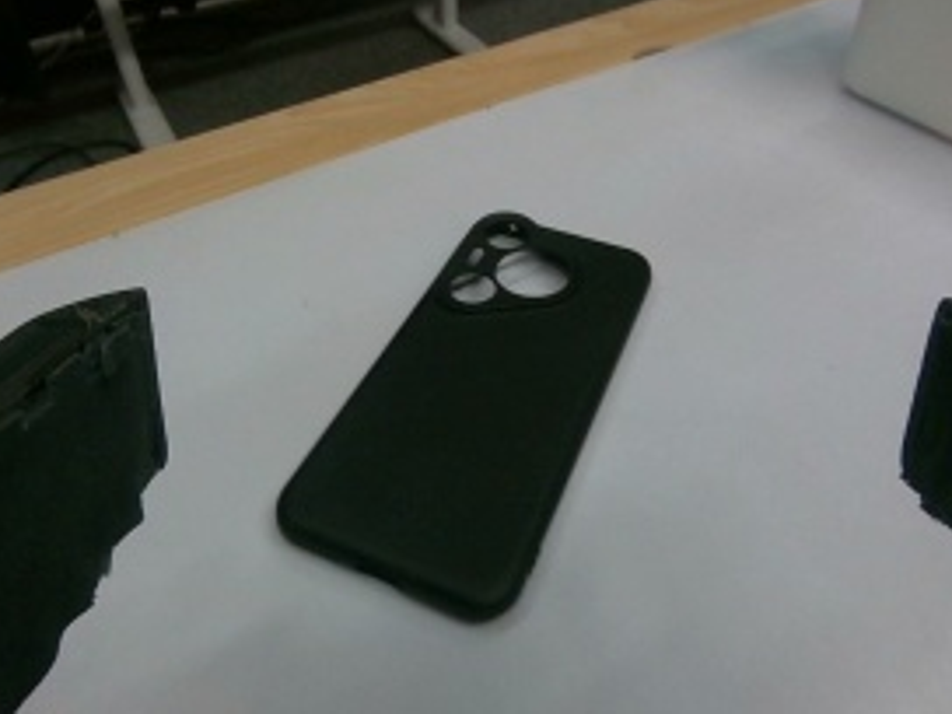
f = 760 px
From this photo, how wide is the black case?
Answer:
7.4 centimetres.
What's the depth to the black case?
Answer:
24.9 centimetres.
